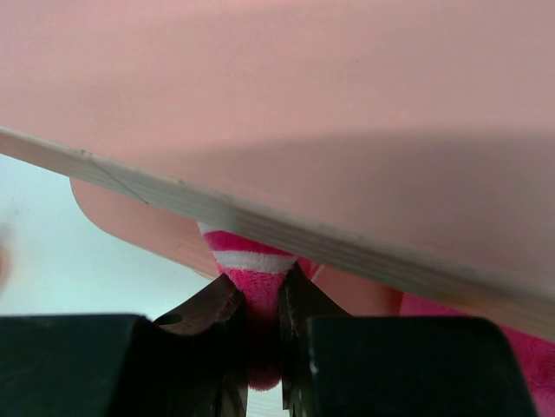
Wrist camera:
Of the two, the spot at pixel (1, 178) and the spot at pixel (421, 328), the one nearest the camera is the spot at pixel (421, 328).
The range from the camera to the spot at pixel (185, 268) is 426 millimeters.
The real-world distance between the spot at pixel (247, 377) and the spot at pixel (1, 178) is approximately 625 millimeters.
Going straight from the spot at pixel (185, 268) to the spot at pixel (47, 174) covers 294 millimeters.
